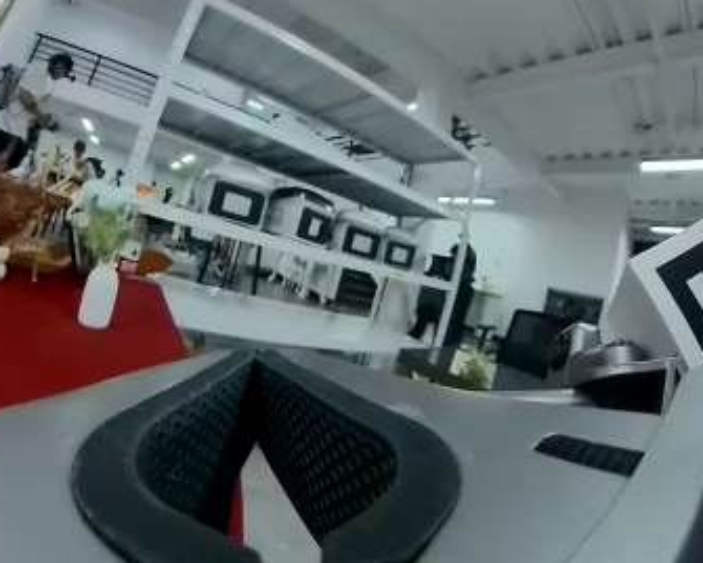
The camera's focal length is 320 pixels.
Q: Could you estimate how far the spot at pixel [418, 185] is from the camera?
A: 2495 mm
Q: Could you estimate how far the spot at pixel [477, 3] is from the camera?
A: 1685 mm
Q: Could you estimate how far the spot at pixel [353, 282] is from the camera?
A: 4860 mm
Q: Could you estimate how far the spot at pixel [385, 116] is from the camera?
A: 1627 mm
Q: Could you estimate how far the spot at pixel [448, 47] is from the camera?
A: 2226 mm
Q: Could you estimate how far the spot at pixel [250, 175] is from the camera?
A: 1189 mm
